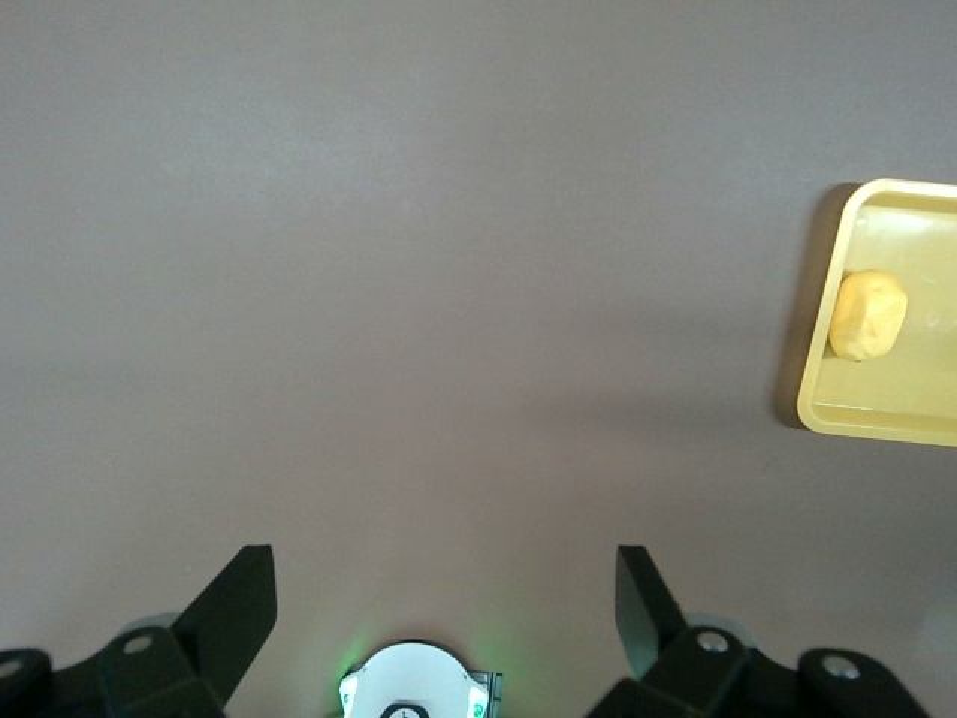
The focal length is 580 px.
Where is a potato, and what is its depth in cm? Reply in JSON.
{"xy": [868, 314], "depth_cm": 56.2}
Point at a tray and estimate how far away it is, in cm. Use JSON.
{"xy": [884, 419], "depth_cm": 62.4}
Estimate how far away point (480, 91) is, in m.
0.568
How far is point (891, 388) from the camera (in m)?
0.624
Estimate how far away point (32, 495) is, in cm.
68.2
